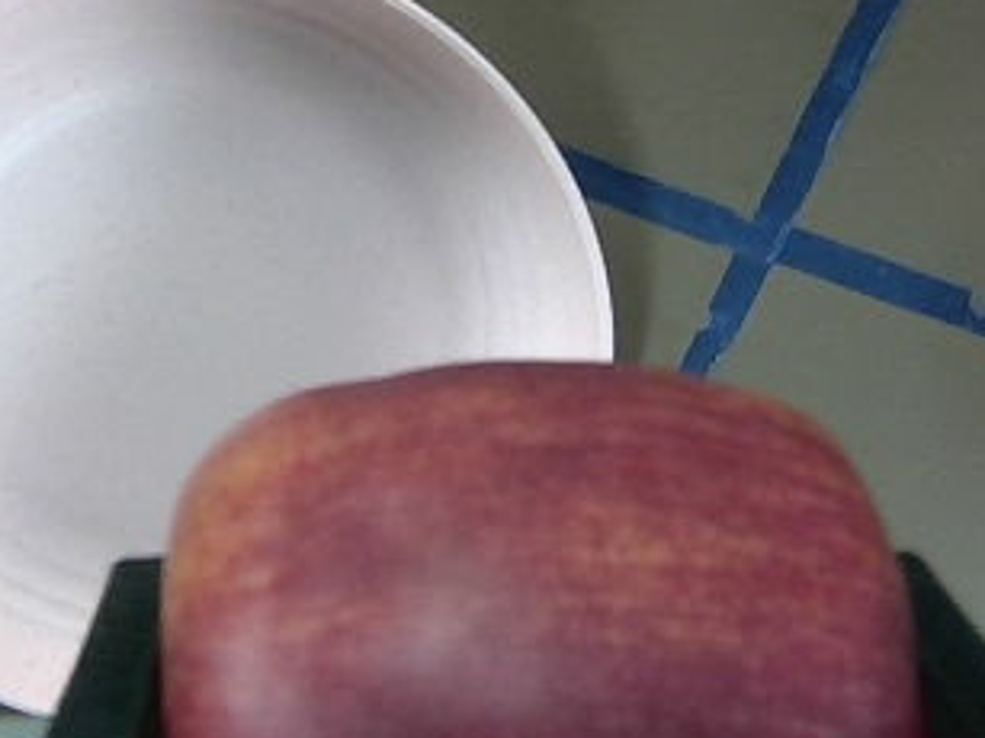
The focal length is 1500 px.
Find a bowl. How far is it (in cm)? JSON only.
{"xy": [129, 187], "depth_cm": 34.1}
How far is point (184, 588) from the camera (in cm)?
13.3
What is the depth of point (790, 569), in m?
0.126
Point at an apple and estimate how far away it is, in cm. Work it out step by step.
Position in the image: (543, 720)
Edge pixels: (165, 701), (916, 701)
Size in pixels = 916 - 165 = 751 px
Actual size: about 6.3 cm
Depth = focal length * actual size / size in pixels = 1500 * 6.3 / 751 = 12.6 cm
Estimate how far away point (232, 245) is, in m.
0.347
